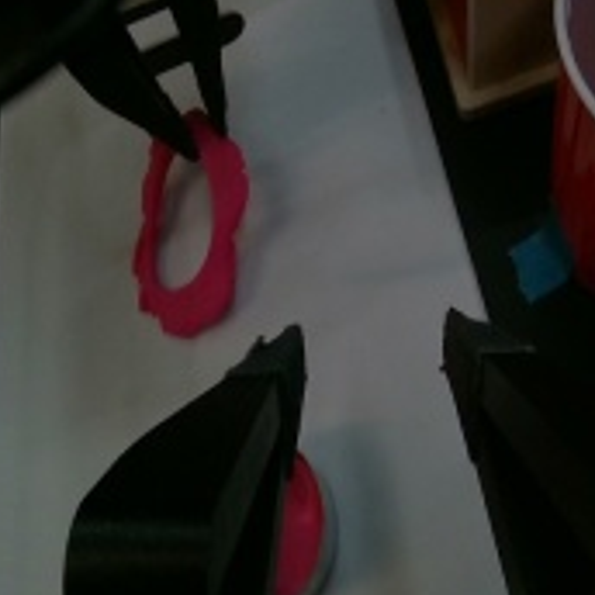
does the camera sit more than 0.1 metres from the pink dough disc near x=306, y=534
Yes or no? yes
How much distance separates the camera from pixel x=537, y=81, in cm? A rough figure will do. 28
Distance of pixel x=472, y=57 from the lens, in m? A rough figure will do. 0.27
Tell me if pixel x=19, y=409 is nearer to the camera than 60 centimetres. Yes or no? yes
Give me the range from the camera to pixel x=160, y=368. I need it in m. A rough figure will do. 0.29
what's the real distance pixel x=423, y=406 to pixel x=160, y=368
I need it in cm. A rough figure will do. 14
